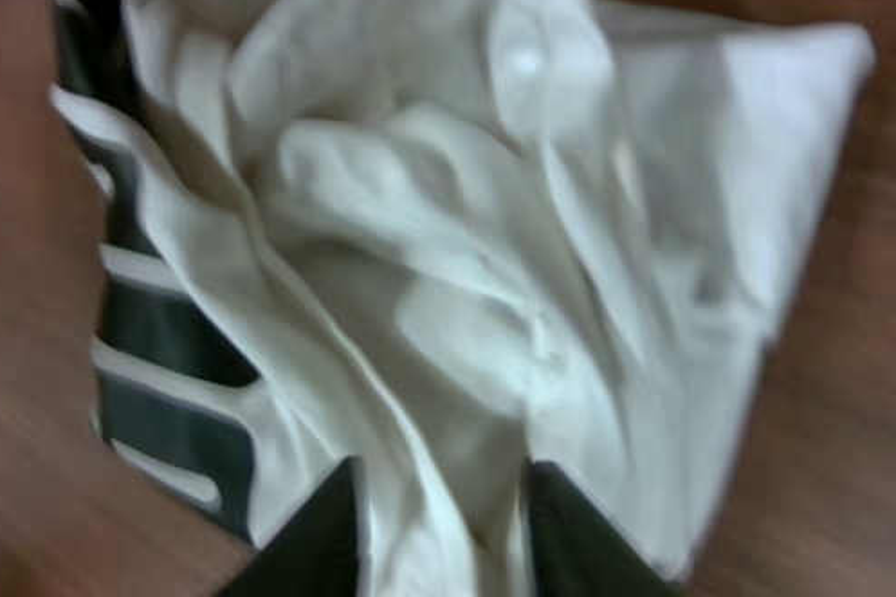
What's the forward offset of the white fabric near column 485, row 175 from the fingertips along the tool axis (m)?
0.064 m
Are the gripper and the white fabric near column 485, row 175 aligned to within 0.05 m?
yes
